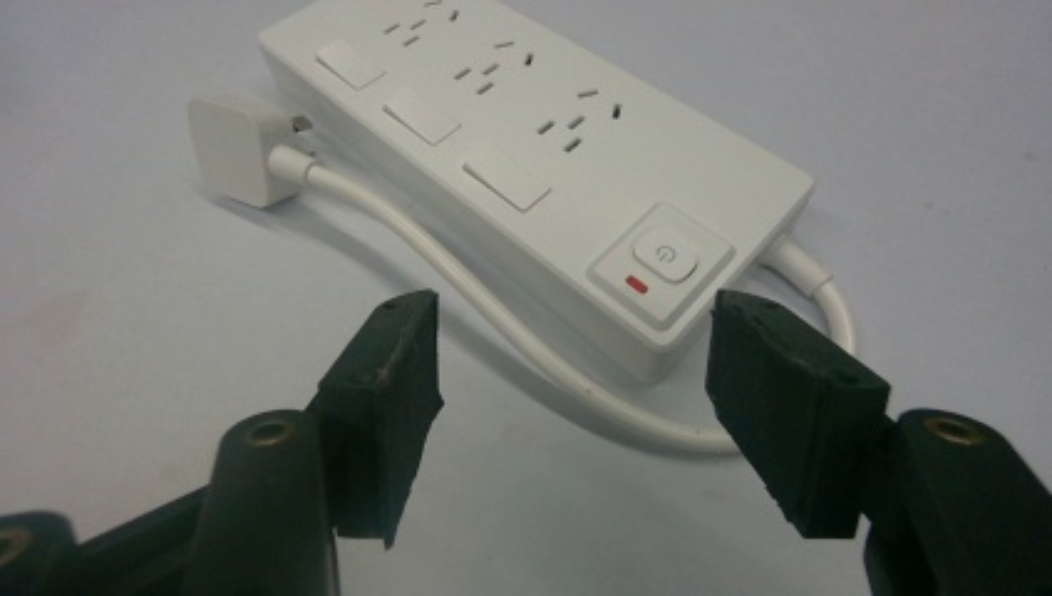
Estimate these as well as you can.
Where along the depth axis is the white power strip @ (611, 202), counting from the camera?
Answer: The white power strip @ (611, 202) lies at roughly 6.8 inches from the camera.
